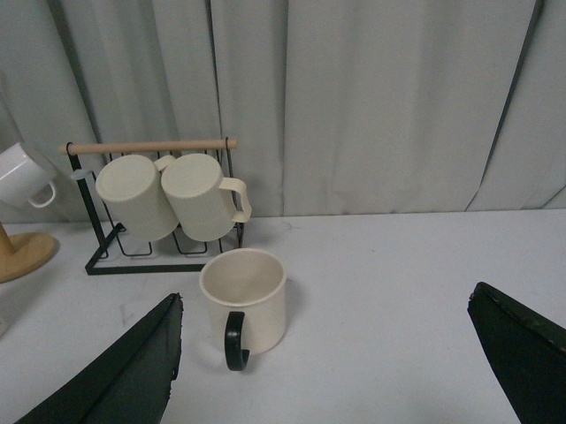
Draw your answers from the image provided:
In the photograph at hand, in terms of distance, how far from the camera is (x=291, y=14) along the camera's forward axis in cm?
43.8

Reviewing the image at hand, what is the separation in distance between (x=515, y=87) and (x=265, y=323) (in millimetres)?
476

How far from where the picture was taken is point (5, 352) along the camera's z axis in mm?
402

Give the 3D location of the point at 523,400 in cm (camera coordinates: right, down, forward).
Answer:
(5.6, 4.3, 8.1)

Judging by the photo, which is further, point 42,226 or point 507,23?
point 42,226

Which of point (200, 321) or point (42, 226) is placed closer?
point (200, 321)

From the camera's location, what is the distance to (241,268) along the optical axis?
42.9cm

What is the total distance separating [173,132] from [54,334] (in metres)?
0.316

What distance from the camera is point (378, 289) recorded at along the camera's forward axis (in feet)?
1.565

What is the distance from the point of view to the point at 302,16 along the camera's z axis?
43.9 centimetres

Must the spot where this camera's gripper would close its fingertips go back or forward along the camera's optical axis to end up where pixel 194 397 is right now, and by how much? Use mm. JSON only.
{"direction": "forward", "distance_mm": 249}

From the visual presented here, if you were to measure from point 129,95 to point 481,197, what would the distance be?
1.959 ft

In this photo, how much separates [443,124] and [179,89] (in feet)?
1.286

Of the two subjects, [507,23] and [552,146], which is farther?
[552,146]

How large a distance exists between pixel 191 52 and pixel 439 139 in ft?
1.265

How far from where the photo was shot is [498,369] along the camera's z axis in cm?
8.9

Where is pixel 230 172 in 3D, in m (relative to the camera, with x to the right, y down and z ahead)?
(-0.076, -0.062, 0.503)

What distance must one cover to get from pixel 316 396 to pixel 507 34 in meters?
0.503

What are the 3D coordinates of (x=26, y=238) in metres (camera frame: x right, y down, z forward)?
(-0.433, 0.038, 0.587)

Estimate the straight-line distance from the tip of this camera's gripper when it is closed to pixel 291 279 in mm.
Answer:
405

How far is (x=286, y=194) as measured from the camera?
61.2cm

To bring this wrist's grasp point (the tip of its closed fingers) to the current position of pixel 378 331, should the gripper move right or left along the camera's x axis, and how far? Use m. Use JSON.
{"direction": "right", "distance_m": 0.104}

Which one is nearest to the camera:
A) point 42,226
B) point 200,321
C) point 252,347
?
point 252,347

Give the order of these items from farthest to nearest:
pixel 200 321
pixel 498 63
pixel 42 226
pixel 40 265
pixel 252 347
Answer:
1. pixel 42 226
2. pixel 40 265
3. pixel 498 63
4. pixel 200 321
5. pixel 252 347

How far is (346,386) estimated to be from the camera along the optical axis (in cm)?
35.5

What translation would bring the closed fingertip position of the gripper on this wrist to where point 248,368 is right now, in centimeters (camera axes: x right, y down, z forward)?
(-4.6, 14.1, 27.5)

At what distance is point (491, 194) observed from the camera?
61.3 centimetres
